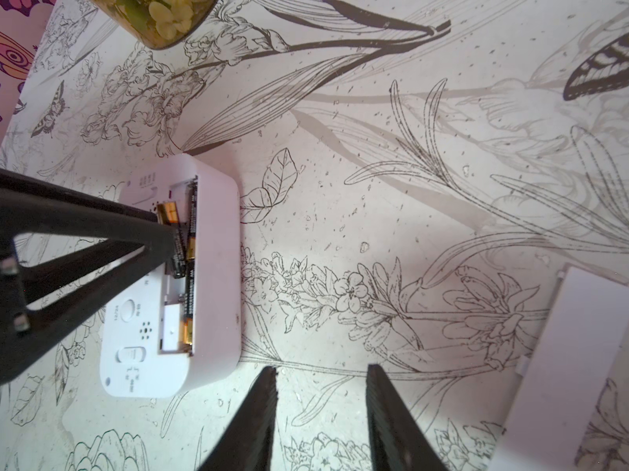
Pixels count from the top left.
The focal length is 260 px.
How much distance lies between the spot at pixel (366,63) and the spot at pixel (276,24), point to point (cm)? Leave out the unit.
10.3
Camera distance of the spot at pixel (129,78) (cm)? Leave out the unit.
31.4
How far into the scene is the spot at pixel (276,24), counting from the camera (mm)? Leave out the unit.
231
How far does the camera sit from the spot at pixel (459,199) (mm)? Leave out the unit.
145
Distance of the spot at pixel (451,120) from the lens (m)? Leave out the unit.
0.155
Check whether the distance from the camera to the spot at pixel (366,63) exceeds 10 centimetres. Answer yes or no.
Yes
